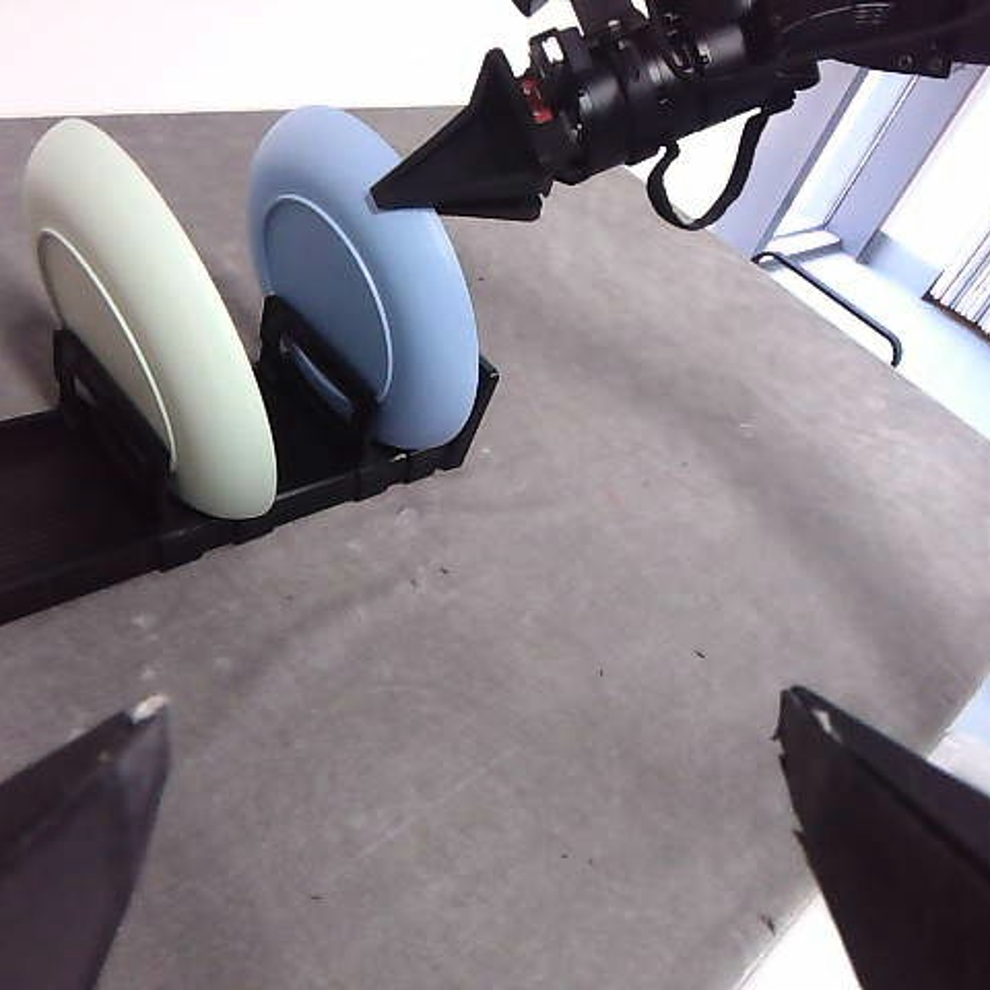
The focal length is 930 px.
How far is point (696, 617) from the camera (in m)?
0.60
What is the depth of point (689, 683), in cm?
55.4
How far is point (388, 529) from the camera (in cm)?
56.5
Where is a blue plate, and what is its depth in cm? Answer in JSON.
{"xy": [370, 273], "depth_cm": 45.9}
